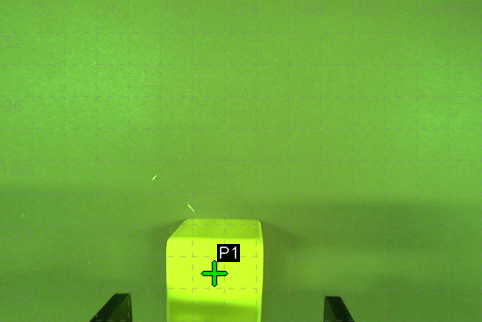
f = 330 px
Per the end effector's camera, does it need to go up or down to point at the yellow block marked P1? up
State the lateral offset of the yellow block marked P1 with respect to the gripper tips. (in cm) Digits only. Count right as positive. -0.8
